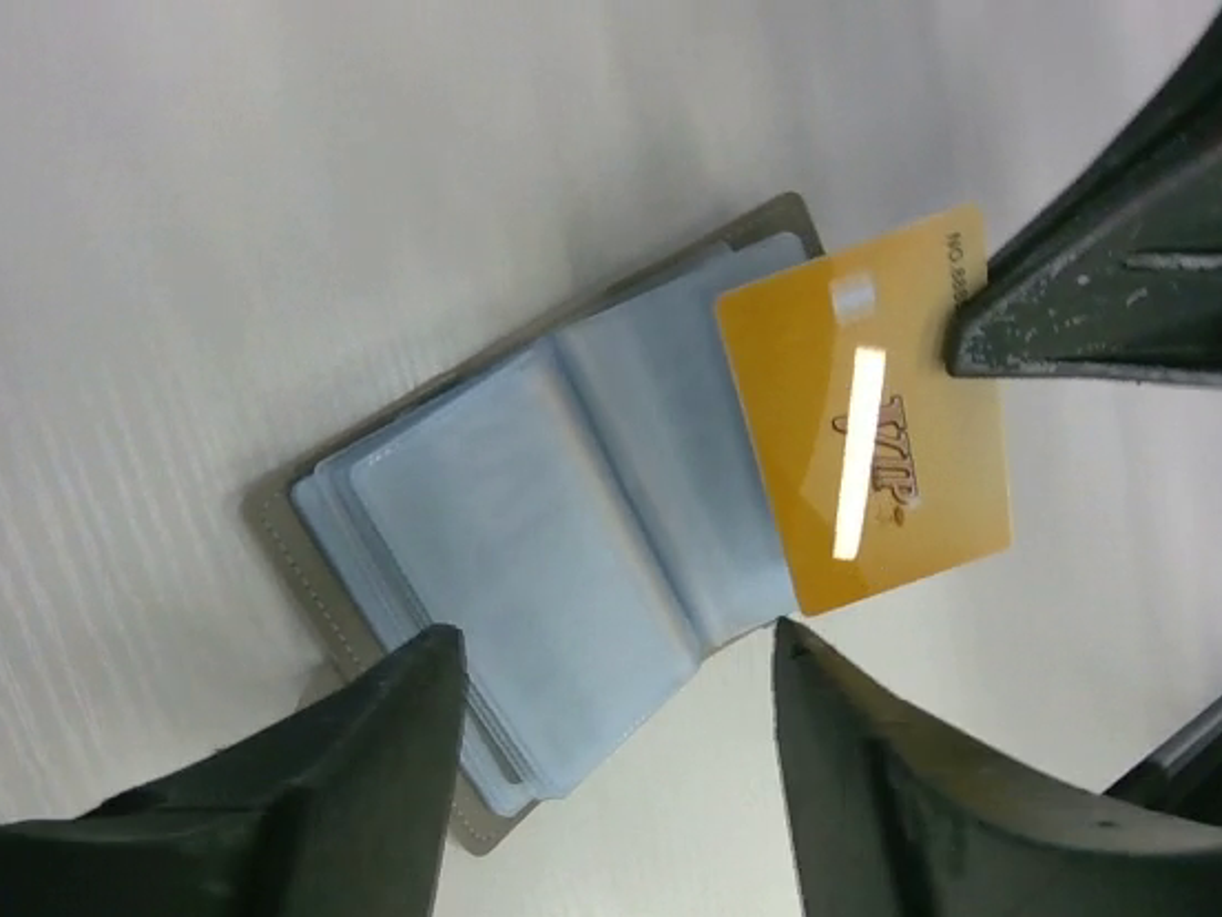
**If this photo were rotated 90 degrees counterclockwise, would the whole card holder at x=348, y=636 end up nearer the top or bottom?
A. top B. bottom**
B

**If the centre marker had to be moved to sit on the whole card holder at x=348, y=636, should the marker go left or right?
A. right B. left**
B

